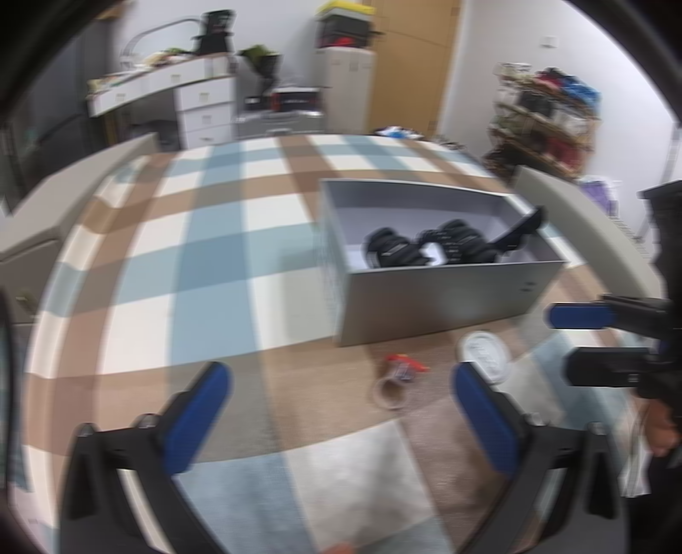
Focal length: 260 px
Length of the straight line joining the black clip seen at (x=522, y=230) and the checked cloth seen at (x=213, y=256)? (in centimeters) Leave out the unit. 26.4
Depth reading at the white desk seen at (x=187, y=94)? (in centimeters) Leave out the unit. 97.4
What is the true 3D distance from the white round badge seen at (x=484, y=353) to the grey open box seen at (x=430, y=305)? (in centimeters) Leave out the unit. 6.4
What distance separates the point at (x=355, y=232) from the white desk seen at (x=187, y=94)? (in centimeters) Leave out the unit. 157.8
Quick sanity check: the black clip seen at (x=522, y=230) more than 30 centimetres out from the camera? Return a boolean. False
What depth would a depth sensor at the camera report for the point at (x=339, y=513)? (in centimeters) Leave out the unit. 9.5
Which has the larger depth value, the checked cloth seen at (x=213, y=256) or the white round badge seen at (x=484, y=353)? checked cloth
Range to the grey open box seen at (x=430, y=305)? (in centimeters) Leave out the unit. 14.5
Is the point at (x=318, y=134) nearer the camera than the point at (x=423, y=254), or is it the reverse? point at (x=423, y=254)
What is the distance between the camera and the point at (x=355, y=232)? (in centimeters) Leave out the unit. 21.1
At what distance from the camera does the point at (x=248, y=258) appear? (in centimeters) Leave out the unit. 20.6
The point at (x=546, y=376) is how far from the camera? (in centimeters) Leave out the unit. 15.3
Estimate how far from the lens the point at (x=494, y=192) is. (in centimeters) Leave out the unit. 37.8
